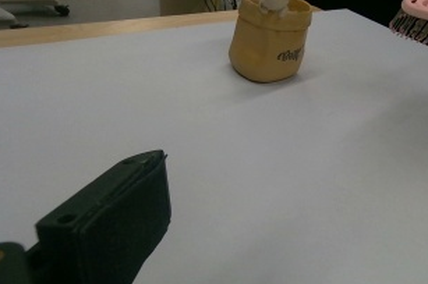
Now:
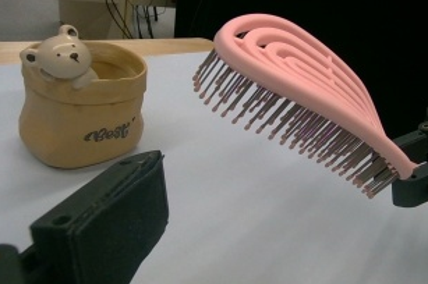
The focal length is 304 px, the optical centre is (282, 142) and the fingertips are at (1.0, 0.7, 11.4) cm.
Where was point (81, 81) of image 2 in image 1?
[283, 12]
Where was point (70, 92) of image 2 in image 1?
[275, 21]
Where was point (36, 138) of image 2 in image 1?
[246, 59]
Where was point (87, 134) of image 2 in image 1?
[279, 54]
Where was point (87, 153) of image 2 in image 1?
[276, 70]
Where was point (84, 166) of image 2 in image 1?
[272, 81]
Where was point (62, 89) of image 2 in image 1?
[271, 19]
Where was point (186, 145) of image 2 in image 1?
[329, 73]
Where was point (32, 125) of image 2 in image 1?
[244, 50]
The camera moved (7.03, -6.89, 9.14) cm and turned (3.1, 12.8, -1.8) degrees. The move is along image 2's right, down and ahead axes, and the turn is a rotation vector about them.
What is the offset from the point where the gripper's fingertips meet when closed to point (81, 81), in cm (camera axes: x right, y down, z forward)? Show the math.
Same point in image 1: (283, 12)
Lens distortion: small
With the camera's turn undone = (283, 12) rotated by (-3.1, -12.8, 1.8) degrees = (219, 27)
Parallax in x = 219 - 81 = 138 px
Pixels from centre = 219 - 282 = -63 px
Depth = (focal length * move right - pixels from centre * move ahead) / parallax = (304 * 7.03 - (-63) * 9.14) / 138 = (2137.12 - (-575.82)) / 138 = 2712.94 / 138 = 19.7 cm
Right of the camera: about -13.2 cm
Down from the camera: about -4.0 cm
Offset = (right, down, depth) - fingertips = (-13.2, -4.0, 19.7) - (1.0, 0.7, 11.4) = (-14.2, -4.7, 8.3) cm
Would closing now pinch that exact spot? no
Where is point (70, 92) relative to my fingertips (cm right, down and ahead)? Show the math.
Same point in image 1: (275, 21)
Lens distortion: small
With the camera's turn undone = (275, 21) rotated by (-3.1, -12.8, 1.8) degrees = (210, 35)
Parallax in x = 210 - 70 = 140 px
Pixels from centre = 210 - 282 = -72 px
Depth = (focal length * move right - pixels from centre * move ahead) / parallax = (304 * 7.03 - (-72) * 9.14) / 140 = (2137.12 - (-658.08)) / 140 = 2795.2 / 140 = 20.0 cm
Right of the camera: about -14.1 cm
Down from the camera: about -3.3 cm
Offset = (right, down, depth) - fingertips = (-14.1, -3.3, 20.0) - (1.0, 0.7, 11.4) = (-15.1, -4.0, 8.6) cm
Would closing now pinch that exact spot? no
